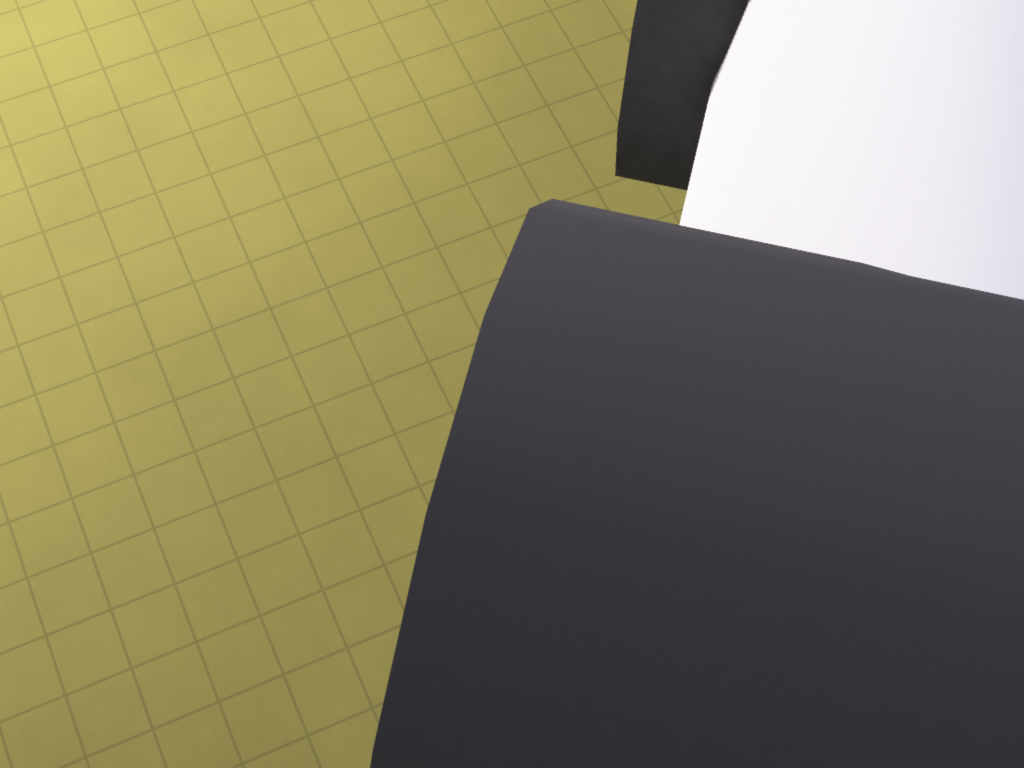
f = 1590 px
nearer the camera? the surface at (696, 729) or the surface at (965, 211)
the surface at (696, 729)
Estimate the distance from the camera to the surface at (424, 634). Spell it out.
sixteen centimetres
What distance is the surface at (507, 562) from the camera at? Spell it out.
sixteen centimetres
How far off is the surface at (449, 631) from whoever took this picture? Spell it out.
sixteen centimetres
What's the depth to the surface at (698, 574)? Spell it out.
sixteen centimetres
